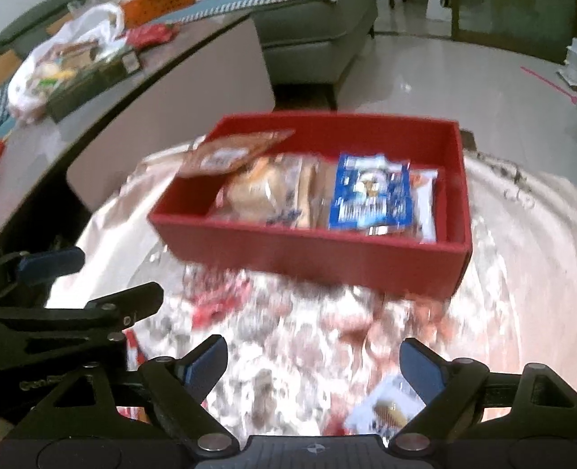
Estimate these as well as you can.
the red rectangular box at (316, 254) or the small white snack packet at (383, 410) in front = the small white snack packet
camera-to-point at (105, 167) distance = 43.1 centimeters
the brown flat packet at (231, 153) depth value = 32.4 centimeters
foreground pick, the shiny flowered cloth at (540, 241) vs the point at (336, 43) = the shiny flowered cloth at (540, 241)
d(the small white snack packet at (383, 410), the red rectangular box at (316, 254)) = 13.0 centimeters
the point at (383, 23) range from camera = 170.3 centimeters
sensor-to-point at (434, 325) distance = 25.0 centimeters
